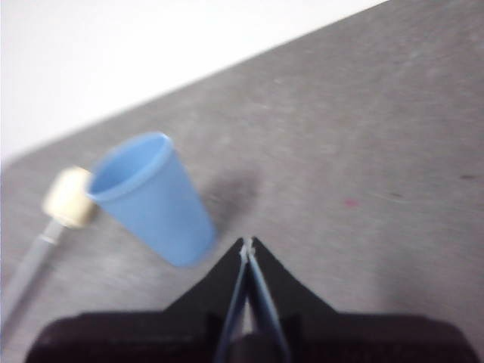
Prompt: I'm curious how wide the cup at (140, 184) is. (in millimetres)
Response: 68 mm

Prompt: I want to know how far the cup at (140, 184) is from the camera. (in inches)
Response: 10.2 in

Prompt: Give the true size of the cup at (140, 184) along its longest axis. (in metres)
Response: 0.128 m

